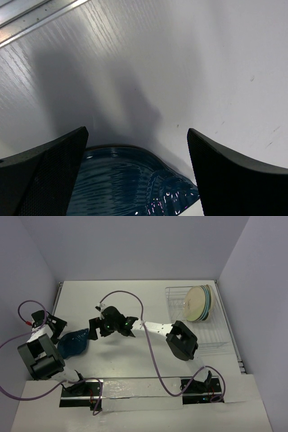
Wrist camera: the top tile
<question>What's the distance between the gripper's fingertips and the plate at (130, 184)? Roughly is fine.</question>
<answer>approx 8cm</answer>
